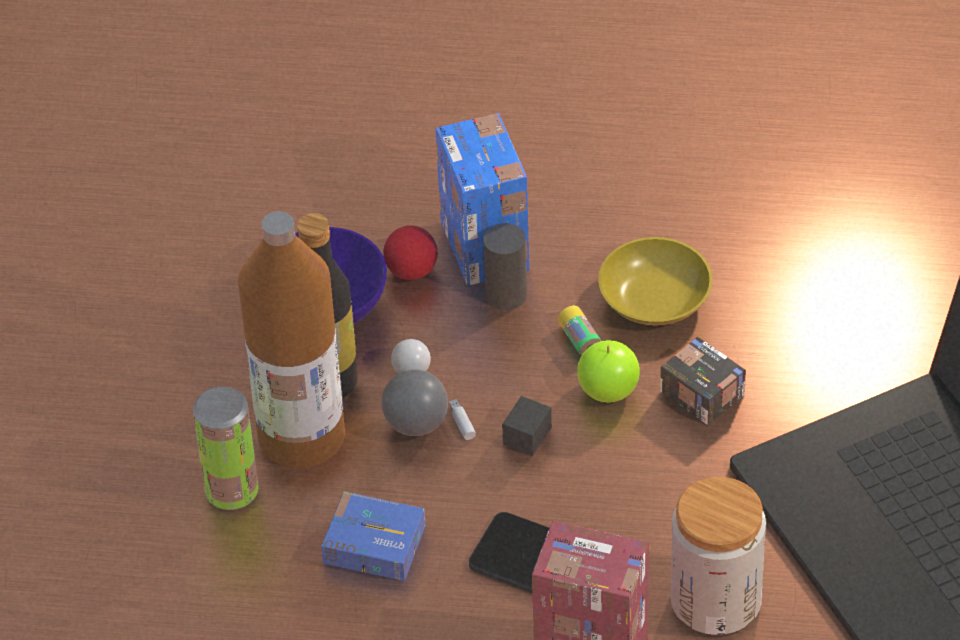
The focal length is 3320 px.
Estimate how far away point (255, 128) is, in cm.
362.4
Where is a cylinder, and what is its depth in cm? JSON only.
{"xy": [505, 266], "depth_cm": 338.8}
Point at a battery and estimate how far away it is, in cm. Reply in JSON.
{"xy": [578, 328], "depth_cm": 338.5}
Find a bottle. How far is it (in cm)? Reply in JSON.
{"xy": [291, 348], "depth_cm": 317.2}
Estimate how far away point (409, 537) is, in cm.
321.1
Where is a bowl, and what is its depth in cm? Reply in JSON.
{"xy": [655, 280], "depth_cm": 345.4}
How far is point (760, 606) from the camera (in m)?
3.171
